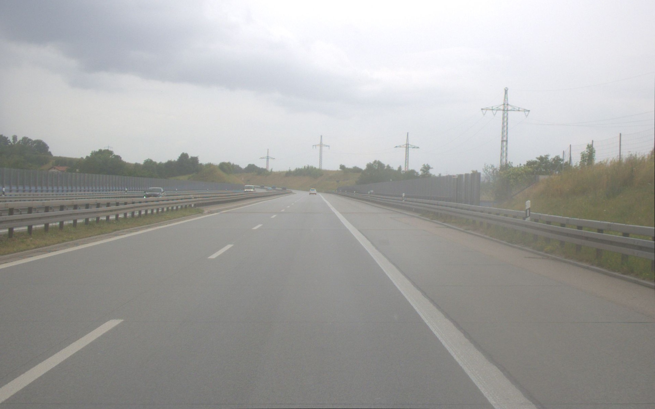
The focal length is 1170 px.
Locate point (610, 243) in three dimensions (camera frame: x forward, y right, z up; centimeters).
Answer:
(2306, 562, -84)

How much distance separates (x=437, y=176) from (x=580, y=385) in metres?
70.4

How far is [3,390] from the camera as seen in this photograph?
28.5 feet

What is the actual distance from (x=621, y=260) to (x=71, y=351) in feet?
47.1

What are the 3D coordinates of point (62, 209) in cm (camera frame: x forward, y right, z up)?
(3620, -814, -27)

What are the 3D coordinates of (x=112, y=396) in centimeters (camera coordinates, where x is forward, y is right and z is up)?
(854, -155, -142)

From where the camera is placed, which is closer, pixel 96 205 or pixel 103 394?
pixel 103 394

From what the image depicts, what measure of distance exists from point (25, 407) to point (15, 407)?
0.09 meters

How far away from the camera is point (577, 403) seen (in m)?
8.26

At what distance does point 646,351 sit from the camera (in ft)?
36.2

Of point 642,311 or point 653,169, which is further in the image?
point 653,169

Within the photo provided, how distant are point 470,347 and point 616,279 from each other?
9839mm

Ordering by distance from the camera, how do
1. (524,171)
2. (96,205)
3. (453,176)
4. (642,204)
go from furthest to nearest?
(453,176)
(524,171)
(96,205)
(642,204)

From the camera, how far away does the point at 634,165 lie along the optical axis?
123 ft

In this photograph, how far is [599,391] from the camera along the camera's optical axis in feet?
28.9

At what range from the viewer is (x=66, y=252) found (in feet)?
85.7

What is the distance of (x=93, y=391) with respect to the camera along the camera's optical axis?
862 centimetres

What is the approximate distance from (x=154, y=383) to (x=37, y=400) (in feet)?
3.42

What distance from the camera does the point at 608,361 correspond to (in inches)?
408

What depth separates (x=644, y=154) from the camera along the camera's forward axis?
3930 centimetres

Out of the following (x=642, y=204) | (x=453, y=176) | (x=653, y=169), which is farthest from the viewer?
(x=453, y=176)

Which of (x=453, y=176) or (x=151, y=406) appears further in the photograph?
(x=453, y=176)

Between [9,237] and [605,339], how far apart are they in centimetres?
2075
